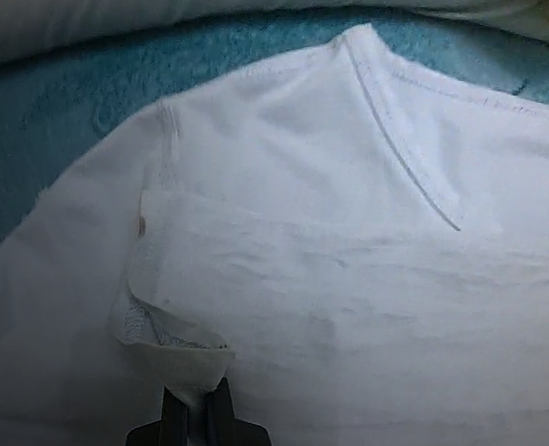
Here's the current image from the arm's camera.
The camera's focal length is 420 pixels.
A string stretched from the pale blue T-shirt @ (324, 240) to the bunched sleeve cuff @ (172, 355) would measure 65 mm.
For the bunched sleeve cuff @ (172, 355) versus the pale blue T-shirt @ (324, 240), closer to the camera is the bunched sleeve cuff.
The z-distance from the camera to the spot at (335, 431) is 120 mm.
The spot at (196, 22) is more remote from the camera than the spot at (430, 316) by 46 mm.
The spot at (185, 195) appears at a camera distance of 142 mm.
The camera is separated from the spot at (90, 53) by 180 mm.
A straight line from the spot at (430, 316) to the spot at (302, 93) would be 95 mm long.
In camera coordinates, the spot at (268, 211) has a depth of 146 mm.
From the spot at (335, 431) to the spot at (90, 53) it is 198 mm.
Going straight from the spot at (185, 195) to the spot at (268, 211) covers 30 mm.
